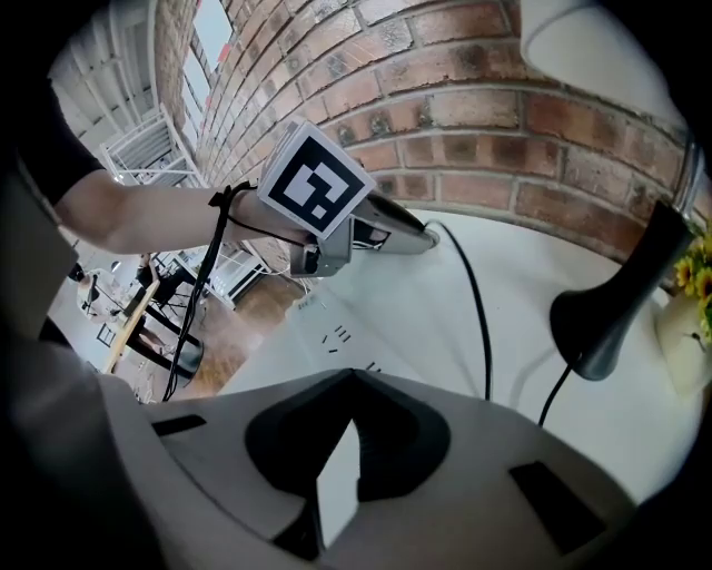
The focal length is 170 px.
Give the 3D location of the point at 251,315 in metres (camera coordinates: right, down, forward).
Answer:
(-0.912, 0.283, 1.354)

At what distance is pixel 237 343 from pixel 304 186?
1.534 m

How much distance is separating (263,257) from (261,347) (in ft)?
5.402

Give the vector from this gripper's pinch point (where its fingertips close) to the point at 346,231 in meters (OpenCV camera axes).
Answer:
(0.001, -0.098, 0.031)

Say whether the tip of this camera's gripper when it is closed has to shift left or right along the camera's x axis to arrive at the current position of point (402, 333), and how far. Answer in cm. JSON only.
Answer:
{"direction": "right", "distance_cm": 5.1}

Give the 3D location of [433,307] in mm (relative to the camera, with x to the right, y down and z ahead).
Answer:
(78, 24, 156)

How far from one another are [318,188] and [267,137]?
49.3cm

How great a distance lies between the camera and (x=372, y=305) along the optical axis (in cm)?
18.0

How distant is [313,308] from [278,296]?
4.581ft

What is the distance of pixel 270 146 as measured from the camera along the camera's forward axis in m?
0.382

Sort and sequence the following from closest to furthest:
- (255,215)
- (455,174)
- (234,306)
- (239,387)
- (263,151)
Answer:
(255,215), (239,387), (455,174), (263,151), (234,306)

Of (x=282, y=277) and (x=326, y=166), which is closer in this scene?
(x=326, y=166)

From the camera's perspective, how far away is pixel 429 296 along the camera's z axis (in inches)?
6.51

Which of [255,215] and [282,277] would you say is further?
[282,277]

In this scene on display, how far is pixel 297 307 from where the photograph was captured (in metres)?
0.168

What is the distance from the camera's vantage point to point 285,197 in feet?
0.341

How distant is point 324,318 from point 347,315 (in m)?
0.022

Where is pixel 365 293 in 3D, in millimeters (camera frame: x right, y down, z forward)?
(13, 11, 194)

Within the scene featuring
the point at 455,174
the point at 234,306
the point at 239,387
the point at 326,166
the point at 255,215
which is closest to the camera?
the point at 326,166

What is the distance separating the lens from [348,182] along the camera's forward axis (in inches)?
4.09

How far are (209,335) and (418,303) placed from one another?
2.008 meters

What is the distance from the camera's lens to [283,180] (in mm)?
97

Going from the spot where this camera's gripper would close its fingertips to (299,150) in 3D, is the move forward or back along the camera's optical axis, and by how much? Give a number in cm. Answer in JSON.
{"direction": "back", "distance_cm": 2.1}

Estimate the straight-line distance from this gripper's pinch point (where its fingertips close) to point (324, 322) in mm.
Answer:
49

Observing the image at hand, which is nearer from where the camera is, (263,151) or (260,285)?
(263,151)

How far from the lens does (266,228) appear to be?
0.465 ft

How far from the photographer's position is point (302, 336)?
145 mm
